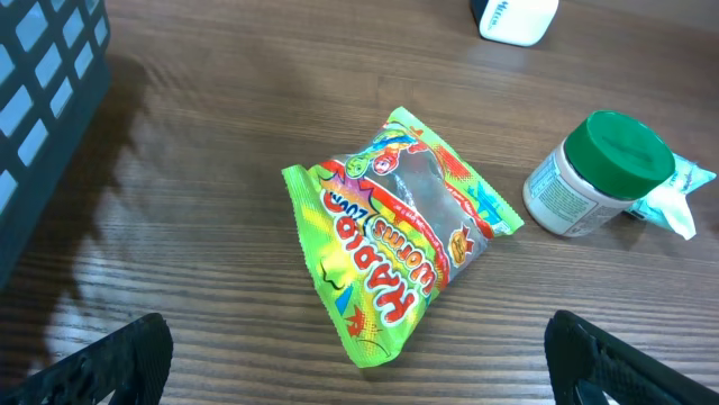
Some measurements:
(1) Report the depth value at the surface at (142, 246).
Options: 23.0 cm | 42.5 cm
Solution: 23.0 cm
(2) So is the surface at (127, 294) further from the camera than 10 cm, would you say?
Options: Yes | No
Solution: Yes
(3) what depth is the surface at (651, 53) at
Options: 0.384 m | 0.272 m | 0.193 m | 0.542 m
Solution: 0.542 m
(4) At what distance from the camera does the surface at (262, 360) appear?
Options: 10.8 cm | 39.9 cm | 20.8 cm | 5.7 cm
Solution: 20.8 cm
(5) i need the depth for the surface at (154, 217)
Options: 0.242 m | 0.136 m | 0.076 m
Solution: 0.242 m
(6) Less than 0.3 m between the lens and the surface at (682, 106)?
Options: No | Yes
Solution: No
